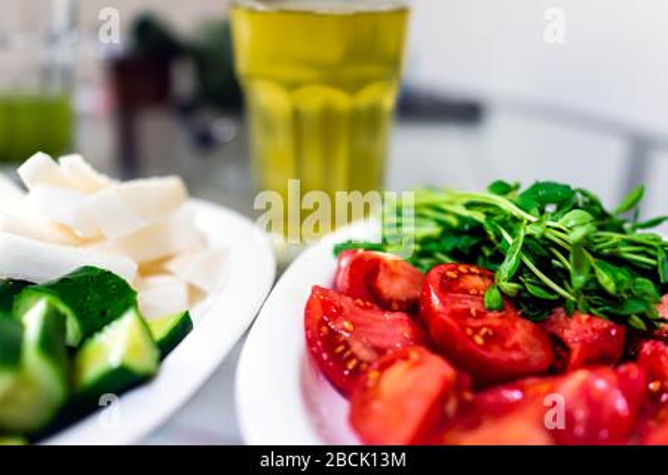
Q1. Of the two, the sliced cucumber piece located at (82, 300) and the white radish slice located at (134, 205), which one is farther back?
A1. the white radish slice

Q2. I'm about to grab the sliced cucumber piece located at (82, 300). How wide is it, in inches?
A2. 1.1 inches

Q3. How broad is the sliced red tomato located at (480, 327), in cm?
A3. 3.3 centimeters

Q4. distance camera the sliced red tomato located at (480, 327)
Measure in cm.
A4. 50.5 centimeters

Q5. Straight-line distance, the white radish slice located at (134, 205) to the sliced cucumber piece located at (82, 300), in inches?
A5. 4.6 inches

